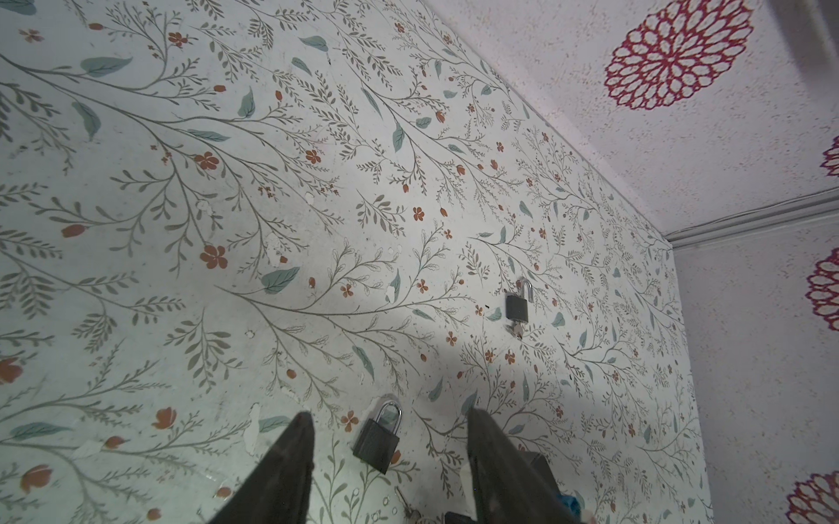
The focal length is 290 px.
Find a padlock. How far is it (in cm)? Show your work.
Position in the image: (377, 442)
Endpoints: (364, 425), (398, 441)
Size in the image = sqrt((398 - 364)**2 + (441 - 425)**2) = 38 px
Physical size ~ 3.3 cm
Distance from the camera = focal length * physical size / size in the image = 290 * 3.3 / 38 = 25.2 cm
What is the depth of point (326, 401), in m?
0.241
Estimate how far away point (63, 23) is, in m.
0.213
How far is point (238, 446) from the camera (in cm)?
20.5
